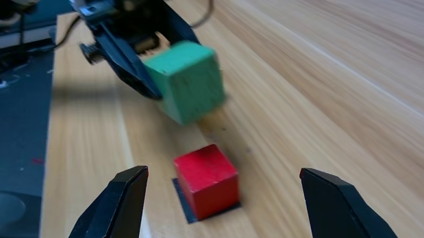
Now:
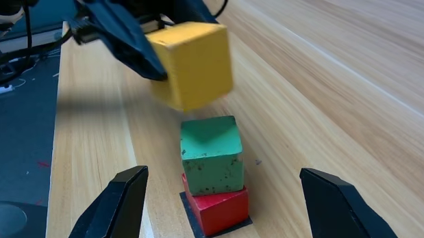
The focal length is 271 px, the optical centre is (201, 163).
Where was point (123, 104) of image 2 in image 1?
[118, 93]
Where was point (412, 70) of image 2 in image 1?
[399, 62]
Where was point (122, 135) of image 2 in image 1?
[117, 124]
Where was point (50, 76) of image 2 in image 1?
[44, 72]
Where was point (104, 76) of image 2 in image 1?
[98, 68]
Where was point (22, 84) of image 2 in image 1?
[16, 80]
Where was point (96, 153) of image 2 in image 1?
[90, 142]
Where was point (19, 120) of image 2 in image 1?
[13, 115]
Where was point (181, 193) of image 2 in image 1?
[173, 179]
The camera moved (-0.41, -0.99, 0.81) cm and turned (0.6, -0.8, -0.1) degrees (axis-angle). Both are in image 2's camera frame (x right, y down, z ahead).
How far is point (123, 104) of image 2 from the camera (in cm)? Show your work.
Same point in image 1: (118, 93)
Lens distortion: small
With the camera's turn undone = (118, 93) rotated by (-0.6, 0.8, 0.1) degrees = (122, 96)
Shift in y = 96 − 104 = -8 px, too small to triangulate
Estimated depth ≈ 36.7 cm
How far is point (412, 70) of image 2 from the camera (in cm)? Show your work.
Same point in image 1: (399, 62)
Lens distortion: small
With the camera's turn undone = (399, 62) rotated by (-0.6, 0.8, 0.1) degrees = (404, 65)
Shift in x = 404 − 412 = -8 px, too small to triangulate
Estimated depth ≈ 34.1 cm
